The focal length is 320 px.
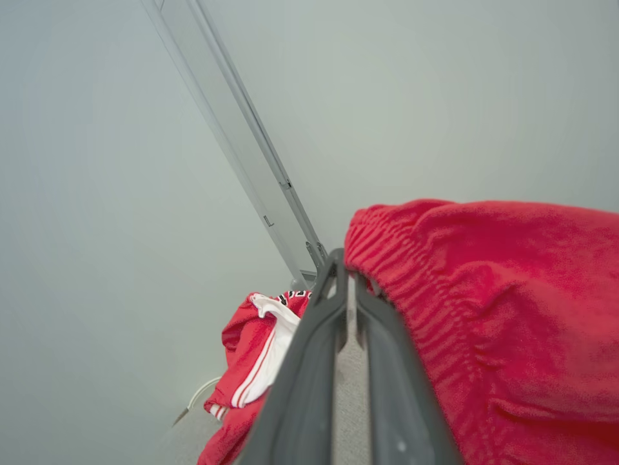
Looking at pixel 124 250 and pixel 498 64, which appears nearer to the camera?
pixel 498 64

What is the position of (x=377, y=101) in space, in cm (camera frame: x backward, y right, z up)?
(-70.1, 15.4, 29.6)

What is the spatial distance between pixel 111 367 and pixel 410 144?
831mm

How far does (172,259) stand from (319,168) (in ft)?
1.585

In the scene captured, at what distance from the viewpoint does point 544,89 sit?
454 mm

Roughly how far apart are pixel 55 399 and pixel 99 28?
0.770 meters

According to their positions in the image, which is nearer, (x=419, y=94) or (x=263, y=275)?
(x=419, y=94)

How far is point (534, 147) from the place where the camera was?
0.505m

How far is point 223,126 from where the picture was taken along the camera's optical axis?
872 mm

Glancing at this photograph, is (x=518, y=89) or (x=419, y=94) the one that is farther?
(x=419, y=94)

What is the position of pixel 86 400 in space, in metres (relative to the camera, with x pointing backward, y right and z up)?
(-0.718, -0.480, -0.364)

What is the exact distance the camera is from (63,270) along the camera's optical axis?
69.2 centimetres

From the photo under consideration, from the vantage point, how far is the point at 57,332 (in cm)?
68.9

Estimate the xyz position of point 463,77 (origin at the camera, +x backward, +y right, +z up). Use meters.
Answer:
(-0.537, 0.274, 0.277)

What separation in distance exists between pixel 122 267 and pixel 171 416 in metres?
0.383

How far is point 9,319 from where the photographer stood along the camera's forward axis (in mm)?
585

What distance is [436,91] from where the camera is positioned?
1.924ft

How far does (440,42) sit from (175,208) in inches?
26.58

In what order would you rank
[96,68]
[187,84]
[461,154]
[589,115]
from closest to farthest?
[589,115], [461,154], [96,68], [187,84]

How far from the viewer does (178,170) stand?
31.63 inches

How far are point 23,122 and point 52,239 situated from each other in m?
0.229

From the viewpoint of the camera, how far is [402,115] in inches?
26.40

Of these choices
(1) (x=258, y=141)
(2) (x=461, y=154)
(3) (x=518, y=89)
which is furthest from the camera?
(1) (x=258, y=141)
